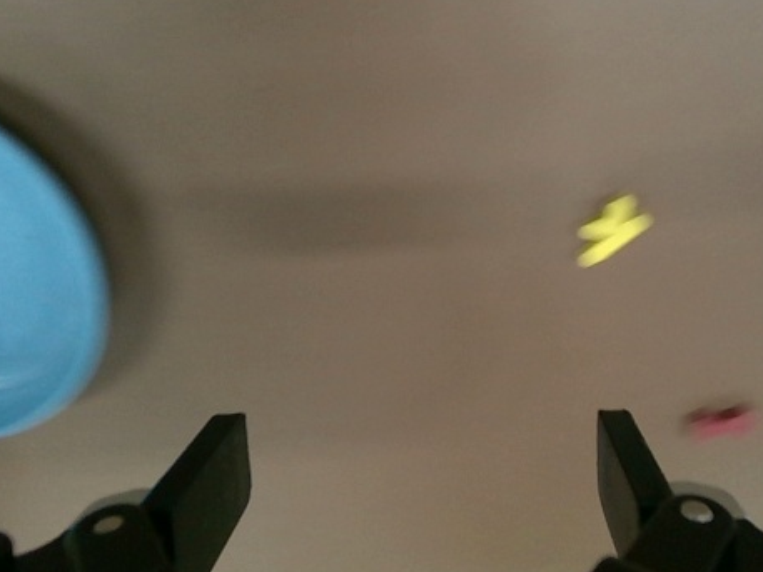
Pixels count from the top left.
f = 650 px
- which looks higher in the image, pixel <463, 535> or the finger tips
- The finger tips are higher in the image.
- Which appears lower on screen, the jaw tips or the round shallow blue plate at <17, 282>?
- In the photo, the jaw tips appear lower than the round shallow blue plate at <17, 282>.
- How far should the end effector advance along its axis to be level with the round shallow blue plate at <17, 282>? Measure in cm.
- The axial distance from the jaws to the round shallow blue plate at <17, 282> is 16.6cm.
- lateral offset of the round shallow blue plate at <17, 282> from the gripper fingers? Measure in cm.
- Measured left/right from the fingertips, the round shallow blue plate at <17, 282> sits 21.6cm left.
